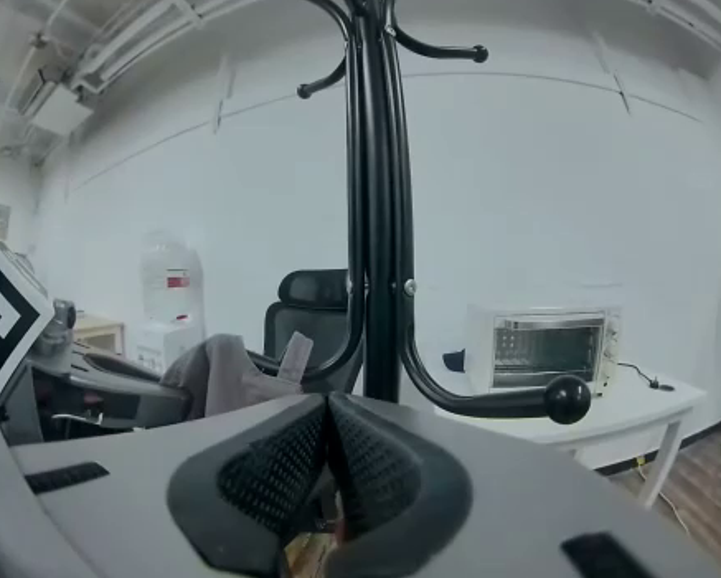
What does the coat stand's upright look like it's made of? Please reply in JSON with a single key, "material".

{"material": "black-painted metal"}

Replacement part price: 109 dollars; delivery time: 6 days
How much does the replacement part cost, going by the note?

109 dollars

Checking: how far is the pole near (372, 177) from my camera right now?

The pole near (372, 177) is at a depth of 18.2 cm.

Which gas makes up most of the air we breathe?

Nitrogen

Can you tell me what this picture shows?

It shows a white-walled room seen from above a gripper, with a black coat stand in front, a mesh-backed office chair behind it, a toaster oven on a white table to the right and a water dispenser to the left.

